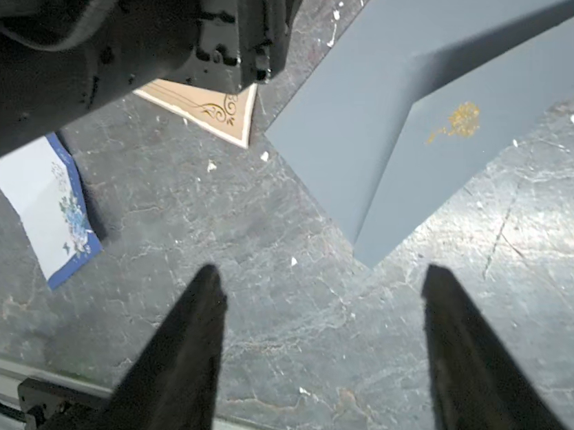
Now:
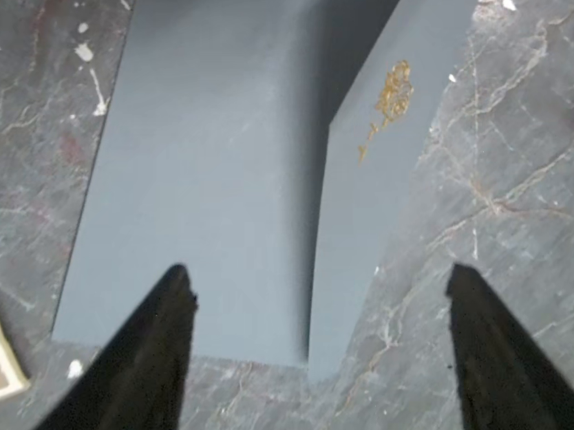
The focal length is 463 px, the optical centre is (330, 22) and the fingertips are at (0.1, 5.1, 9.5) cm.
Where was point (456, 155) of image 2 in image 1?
[499, 195]
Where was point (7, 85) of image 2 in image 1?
[303, 12]
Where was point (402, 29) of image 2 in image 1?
[478, 83]
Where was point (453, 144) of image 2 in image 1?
[500, 186]
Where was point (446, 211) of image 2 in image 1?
[477, 227]
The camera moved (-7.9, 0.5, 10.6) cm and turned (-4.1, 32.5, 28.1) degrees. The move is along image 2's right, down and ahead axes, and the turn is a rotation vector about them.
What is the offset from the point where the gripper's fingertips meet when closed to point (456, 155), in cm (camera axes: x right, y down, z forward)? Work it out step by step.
In image 1: (499, 195)
Lens distortion: small
Without the rotation = (499, 195) rotated by (4.1, -32.5, -28.1) degrees = (286, 118)
Shift in x = 286 - 456 = -170 px
Pixels from centre = 286 - 330 = -44 px
Depth = (focal length * move right - pixels from centre * move ahead) / shift = (463 * (-7.9) - (-44) * 10.6) / (-170) = (-3657.7 - (-466.4)) / (-170) = -3191.3 / (-170) = 18.8 cm
Right of the camera ~ 5.1 cm
Down from the camera ~ 5.0 cm
Offset = (right, down, depth) - fingertips = (5.1, 5.0, 18.8) - (0.1, 5.1, 9.5) = (5.0, -0.1, 9.3) cm
Between the fingers? no
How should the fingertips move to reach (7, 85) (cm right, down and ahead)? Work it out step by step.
In image 1: (303, 12)
Lens distortion: small, but non-square pixels can throw off triangulation
Estimated depth ~ 14.1 cm
Right of the camera = (x - centre x) * depth / focal length = (7 - 330) * 14.1 / 463 = -9.8 cm
Down from the camera = (y - centre y) * depth / focal length = (85 - 22) * 14.1 / 463 = 1.9 cm
Offset = (right, down, depth) - fingertips = (-9.8, 1.9, 14.1) - (0.1, 5.1, 9.5) = (-9.9, -3.2, 4.6) cm
Between the fingers? no
